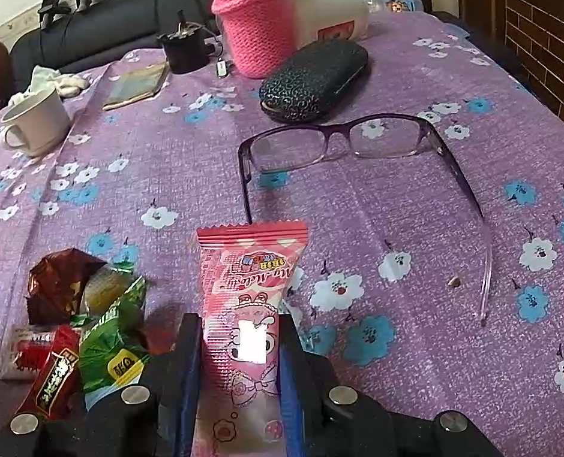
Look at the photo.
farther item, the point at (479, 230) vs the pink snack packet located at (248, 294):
the point at (479, 230)
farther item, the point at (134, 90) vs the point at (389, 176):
the point at (134, 90)
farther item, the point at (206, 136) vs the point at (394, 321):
the point at (206, 136)
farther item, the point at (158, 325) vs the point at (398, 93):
the point at (398, 93)
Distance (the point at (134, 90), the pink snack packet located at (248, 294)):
43.8 centimeters
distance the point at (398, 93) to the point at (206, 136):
18.2 centimeters
